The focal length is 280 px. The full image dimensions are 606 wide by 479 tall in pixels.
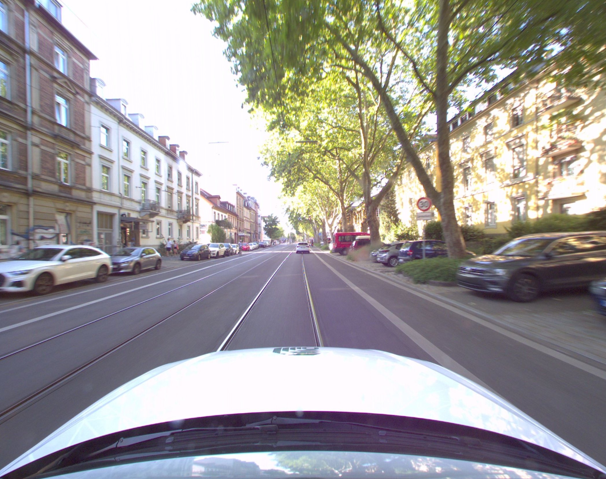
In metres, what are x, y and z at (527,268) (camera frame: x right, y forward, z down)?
(5.51, 7.16, 0.71)

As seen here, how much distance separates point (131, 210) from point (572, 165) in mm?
32959

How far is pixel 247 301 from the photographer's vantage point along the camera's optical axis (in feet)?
23.6

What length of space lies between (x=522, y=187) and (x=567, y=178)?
4439 millimetres

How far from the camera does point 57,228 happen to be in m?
17.1

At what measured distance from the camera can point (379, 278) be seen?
1209cm

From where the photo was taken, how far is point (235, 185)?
236ft

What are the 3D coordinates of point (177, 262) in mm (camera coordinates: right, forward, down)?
(-10149, 22263, 1851)

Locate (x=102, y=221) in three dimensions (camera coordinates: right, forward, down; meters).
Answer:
(-15.78, 21.35, -1.36)

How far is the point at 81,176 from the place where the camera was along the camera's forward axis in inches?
746

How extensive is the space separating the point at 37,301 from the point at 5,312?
1.47 meters

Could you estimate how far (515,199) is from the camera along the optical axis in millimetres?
22697

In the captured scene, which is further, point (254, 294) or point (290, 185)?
point (290, 185)

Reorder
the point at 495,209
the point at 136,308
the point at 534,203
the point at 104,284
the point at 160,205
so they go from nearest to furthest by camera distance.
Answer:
the point at 136,308, the point at 104,284, the point at 534,203, the point at 495,209, the point at 160,205

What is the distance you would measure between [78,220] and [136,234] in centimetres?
740

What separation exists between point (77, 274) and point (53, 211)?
30.7 ft

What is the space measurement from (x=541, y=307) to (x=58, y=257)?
14.7m

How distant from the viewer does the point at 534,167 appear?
20.8 metres

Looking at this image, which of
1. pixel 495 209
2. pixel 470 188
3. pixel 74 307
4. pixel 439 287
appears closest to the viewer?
pixel 74 307

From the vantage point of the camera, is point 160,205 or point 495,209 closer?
point 495,209

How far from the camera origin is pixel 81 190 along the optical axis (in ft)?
62.0

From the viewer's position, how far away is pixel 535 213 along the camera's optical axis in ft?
68.2

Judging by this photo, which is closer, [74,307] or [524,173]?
[74,307]
